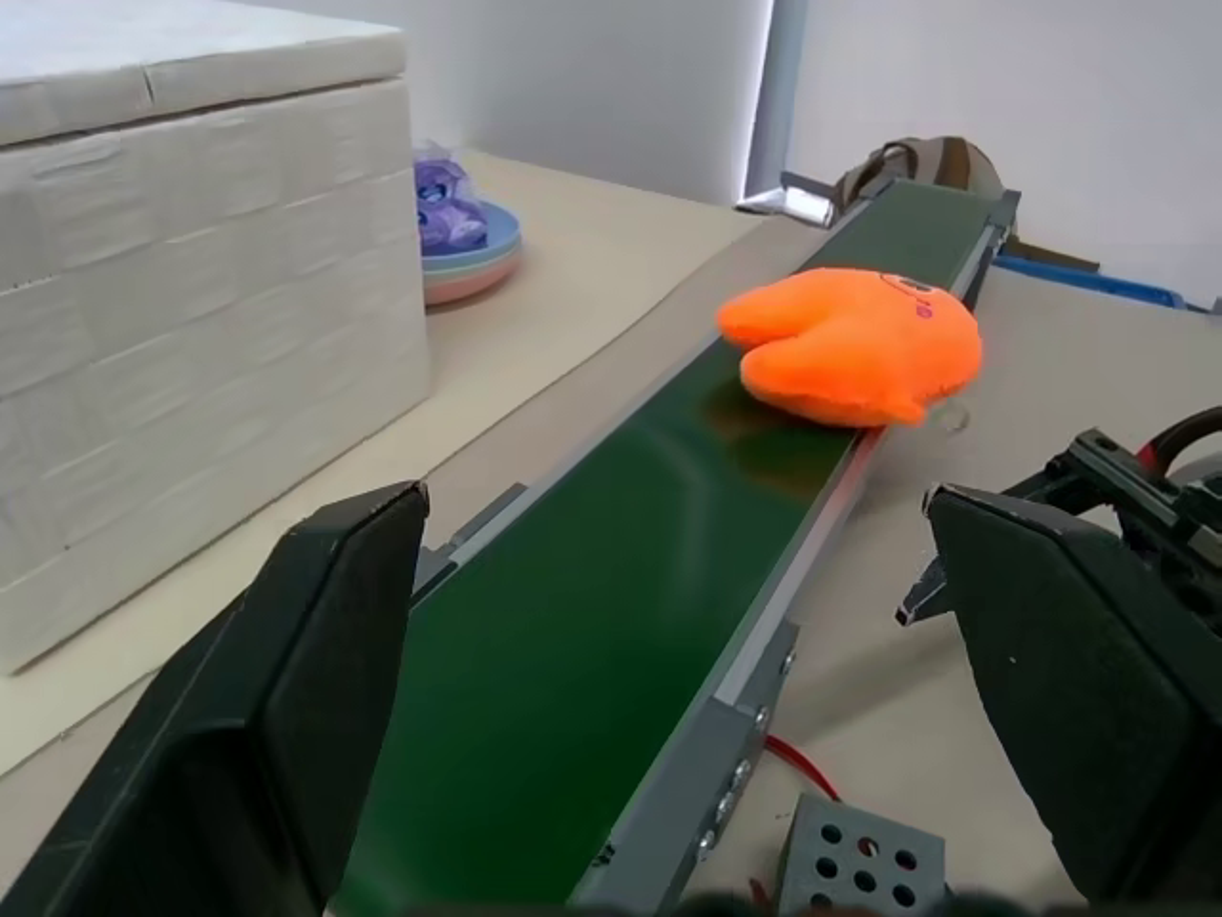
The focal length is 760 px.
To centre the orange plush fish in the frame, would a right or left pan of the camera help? Right.
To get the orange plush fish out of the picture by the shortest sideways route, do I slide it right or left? Right.
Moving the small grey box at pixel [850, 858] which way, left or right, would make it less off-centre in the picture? Left.
